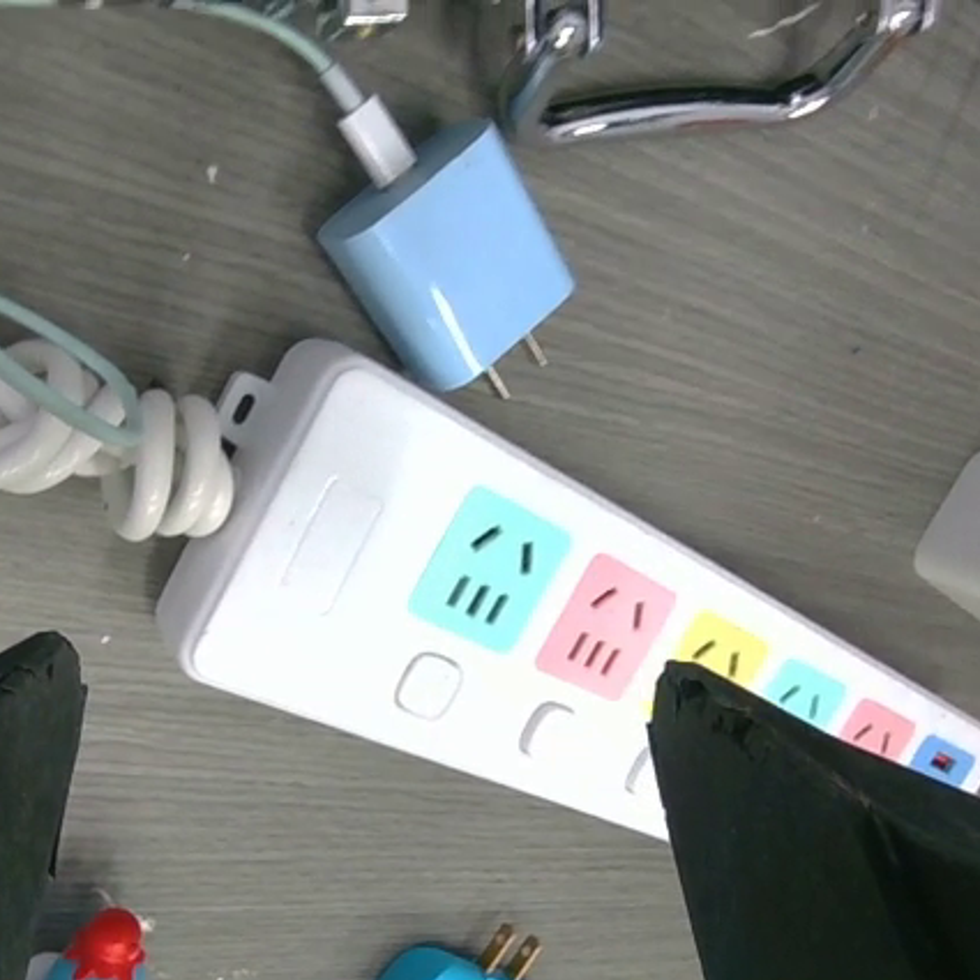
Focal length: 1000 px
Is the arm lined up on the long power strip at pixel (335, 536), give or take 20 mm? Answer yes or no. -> No.
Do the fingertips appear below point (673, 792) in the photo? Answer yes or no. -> No.
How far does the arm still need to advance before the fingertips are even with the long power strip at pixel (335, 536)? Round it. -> 6 cm.
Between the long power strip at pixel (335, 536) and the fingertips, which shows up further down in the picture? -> The fingertips.
